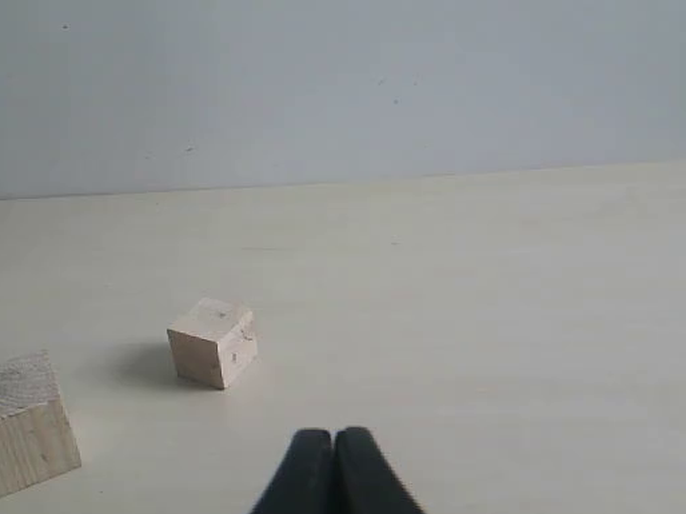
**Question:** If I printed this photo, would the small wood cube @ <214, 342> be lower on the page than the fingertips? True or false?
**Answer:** False.

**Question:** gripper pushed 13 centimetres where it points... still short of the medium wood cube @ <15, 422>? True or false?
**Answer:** True.

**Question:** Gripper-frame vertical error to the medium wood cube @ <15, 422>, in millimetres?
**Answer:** Down by 106 millimetres.

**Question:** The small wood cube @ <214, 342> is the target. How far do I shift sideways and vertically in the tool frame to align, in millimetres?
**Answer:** Left by 66 millimetres, then down by 93 millimetres.

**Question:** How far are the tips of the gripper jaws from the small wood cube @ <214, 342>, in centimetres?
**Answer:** Approx. 28.8 centimetres.

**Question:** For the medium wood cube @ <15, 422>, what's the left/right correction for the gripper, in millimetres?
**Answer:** Left by 158 millimetres.

